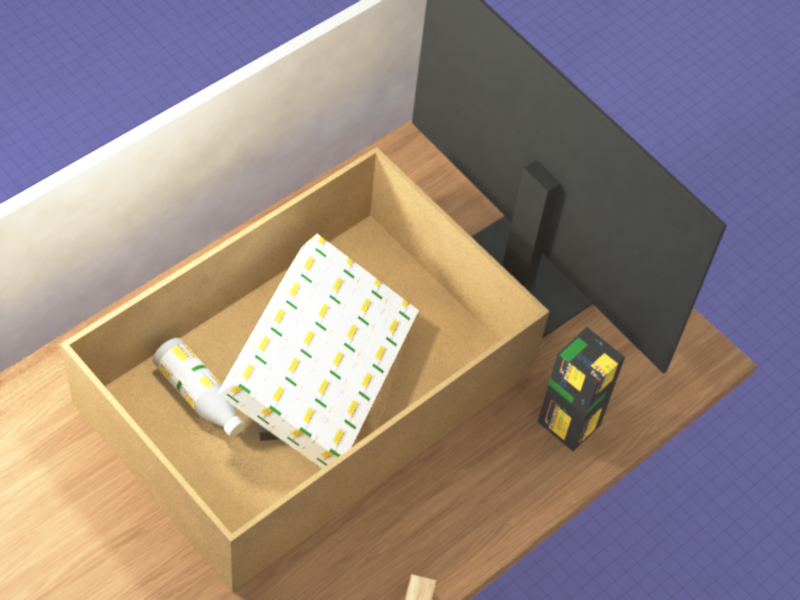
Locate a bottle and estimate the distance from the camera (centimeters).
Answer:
[196,385], 238.8 centimeters

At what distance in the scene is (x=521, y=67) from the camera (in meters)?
2.297

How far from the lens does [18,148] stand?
3.732m

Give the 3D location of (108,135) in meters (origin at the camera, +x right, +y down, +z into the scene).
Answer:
(-0.696, -0.393, 3.774)

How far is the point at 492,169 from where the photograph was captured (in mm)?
2515

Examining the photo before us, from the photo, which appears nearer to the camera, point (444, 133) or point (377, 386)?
point (377, 386)

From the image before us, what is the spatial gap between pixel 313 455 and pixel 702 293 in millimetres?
1567

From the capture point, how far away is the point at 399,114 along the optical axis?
2939mm

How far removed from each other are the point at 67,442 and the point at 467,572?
0.631 metres

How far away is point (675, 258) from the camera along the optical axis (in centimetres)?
222.7

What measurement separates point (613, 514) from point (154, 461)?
1367 millimetres

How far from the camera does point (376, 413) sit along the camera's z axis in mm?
2446

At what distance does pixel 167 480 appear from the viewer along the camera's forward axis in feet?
7.272

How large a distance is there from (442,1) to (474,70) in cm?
11.5

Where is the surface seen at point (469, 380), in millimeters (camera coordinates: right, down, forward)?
(103, 119, 2341)

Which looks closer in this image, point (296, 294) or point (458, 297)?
point (296, 294)

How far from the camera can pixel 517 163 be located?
244.4 centimetres

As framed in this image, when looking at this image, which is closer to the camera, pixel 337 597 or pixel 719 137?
pixel 337 597
